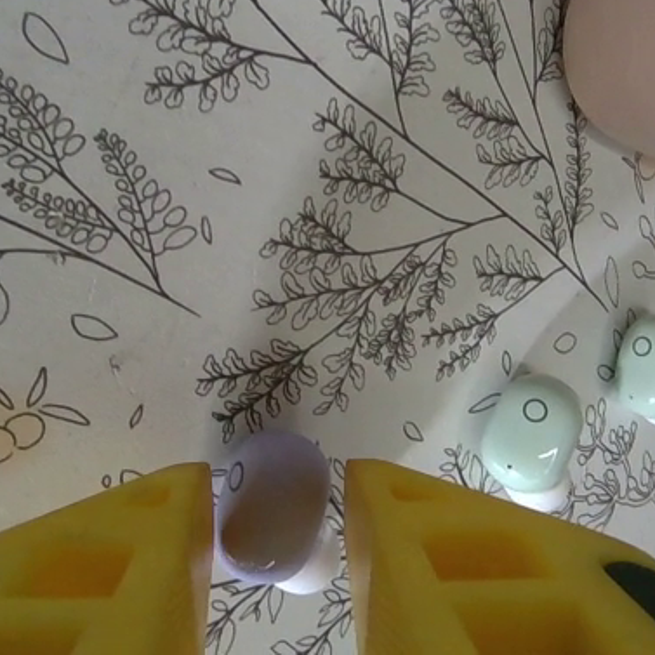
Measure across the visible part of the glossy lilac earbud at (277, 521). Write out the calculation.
Actual size ≈ 2.1 cm
Opposite edges: (277, 431), (277, 586)
Apparent size = 586 - 431 = 155 px
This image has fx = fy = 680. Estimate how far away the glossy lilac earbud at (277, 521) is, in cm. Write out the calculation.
Depth = focal length × actual size / apparent size = 680 × 2.1 / 155 = 9.2 cm
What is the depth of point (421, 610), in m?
0.057
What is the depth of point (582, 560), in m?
0.064
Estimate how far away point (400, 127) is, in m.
0.109
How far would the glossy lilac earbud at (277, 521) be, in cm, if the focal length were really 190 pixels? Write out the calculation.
Depth = focal length × actual size / apparent size = 190 × 2.1 / 155 = 2.6 cm
